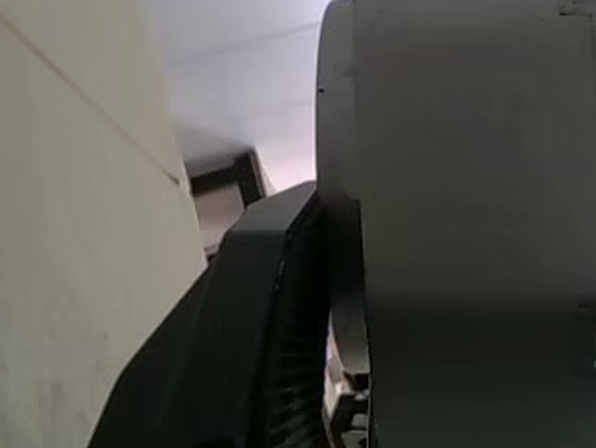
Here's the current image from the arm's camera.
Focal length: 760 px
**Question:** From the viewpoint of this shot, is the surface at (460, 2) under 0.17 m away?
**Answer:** Yes

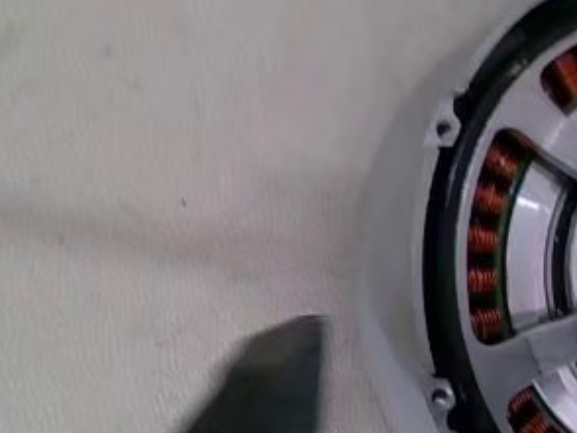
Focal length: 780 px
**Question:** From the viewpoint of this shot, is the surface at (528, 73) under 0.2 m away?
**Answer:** Yes

